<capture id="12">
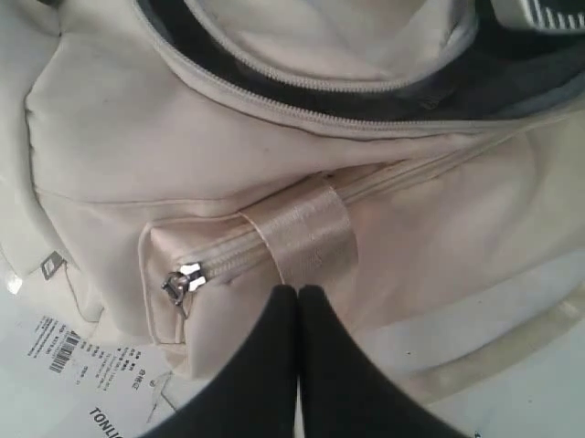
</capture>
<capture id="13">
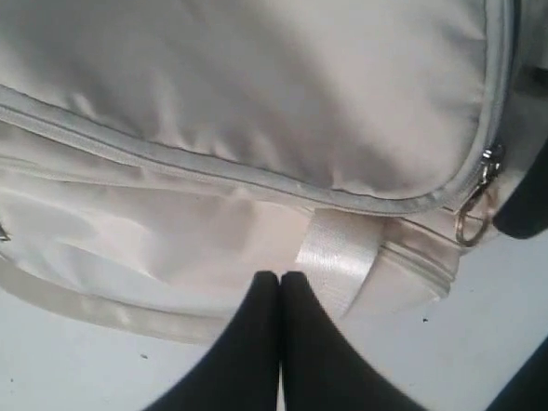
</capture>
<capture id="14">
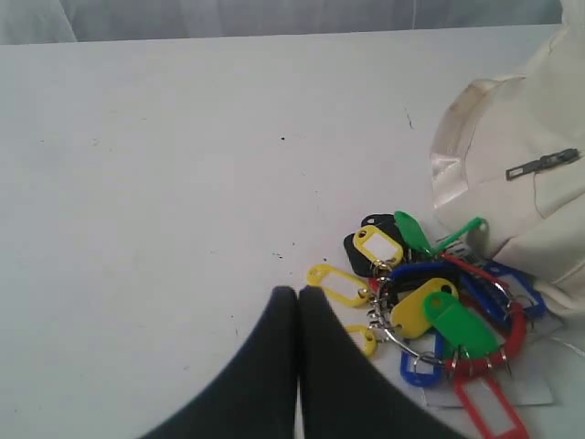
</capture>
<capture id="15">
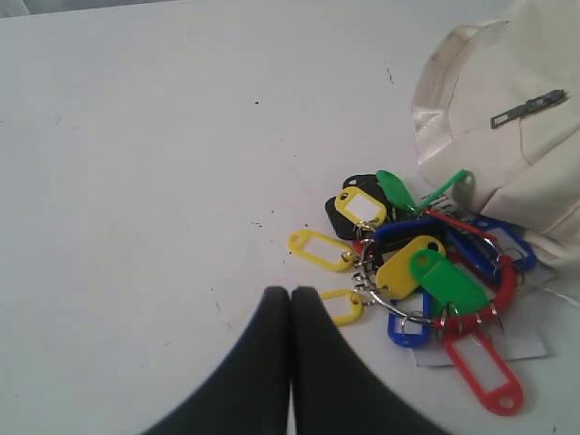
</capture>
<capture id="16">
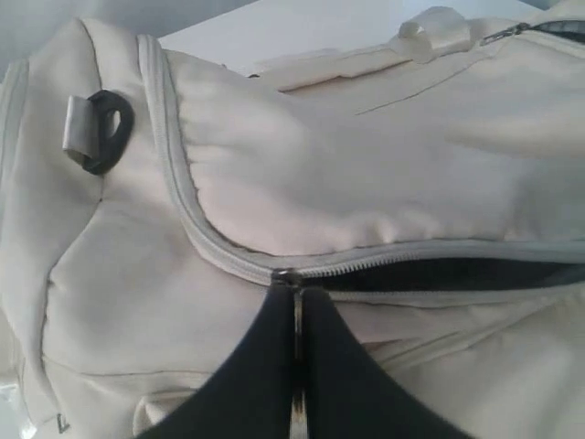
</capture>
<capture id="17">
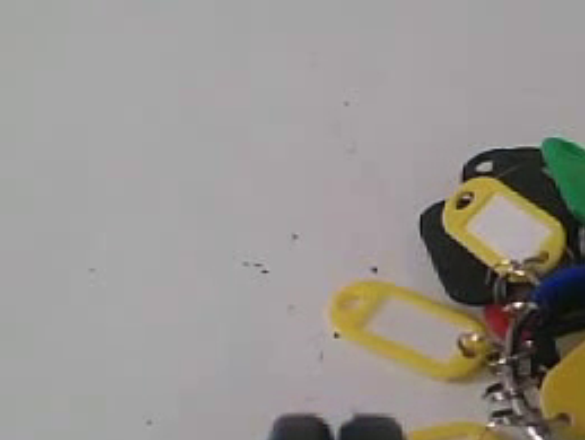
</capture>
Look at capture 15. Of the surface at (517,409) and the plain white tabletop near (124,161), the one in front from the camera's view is the surface at (517,409).
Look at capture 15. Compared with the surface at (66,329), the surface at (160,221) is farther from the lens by 0.059 m.
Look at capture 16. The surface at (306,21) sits 0.631 m from the camera.
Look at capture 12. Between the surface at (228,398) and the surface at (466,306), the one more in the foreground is the surface at (228,398).
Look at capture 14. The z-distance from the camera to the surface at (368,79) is 0.558 m.
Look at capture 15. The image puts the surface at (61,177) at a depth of 0.378 m.
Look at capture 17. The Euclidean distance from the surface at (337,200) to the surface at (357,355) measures 0.063 m.
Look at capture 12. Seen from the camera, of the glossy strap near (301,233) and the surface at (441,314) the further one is the surface at (441,314).
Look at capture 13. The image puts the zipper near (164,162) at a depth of 0.186 m.
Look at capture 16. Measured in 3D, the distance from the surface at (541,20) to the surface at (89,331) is 0.423 m.
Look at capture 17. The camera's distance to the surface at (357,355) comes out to 0.294 m.
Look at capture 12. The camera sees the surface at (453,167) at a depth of 0.221 m.
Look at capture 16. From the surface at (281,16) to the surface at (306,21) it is 0.039 m.
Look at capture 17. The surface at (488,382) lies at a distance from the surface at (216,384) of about 0.071 m.
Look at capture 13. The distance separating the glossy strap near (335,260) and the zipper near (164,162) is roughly 0.108 m.
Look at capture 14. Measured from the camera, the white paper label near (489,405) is 0.235 m away.
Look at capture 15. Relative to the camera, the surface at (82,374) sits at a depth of 0.252 m.
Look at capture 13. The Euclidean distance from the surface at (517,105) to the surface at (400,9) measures 0.075 m.
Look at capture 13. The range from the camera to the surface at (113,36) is 0.190 m.
